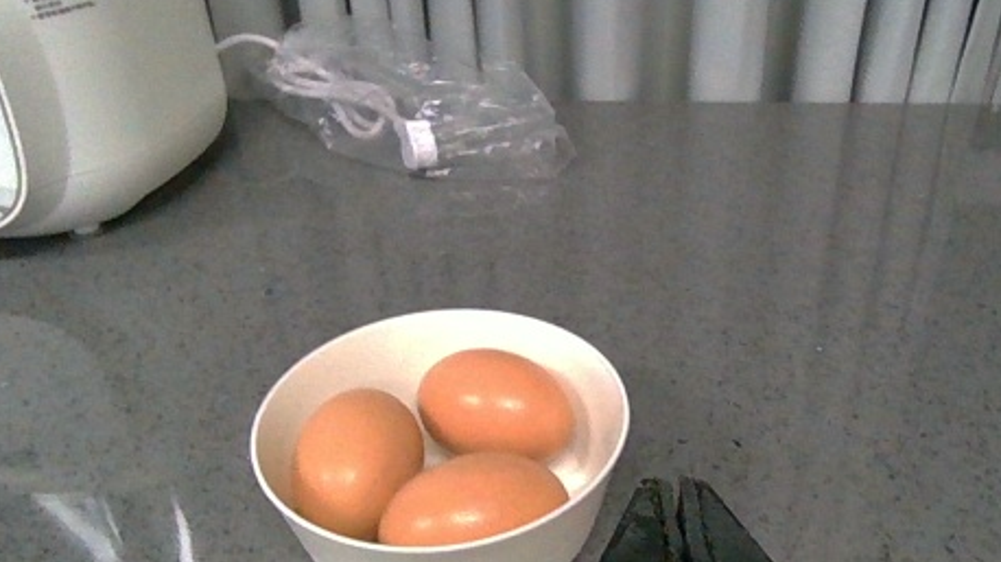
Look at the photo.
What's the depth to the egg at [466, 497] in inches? 9.8 inches
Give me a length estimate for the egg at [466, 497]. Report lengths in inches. 2.0 inches
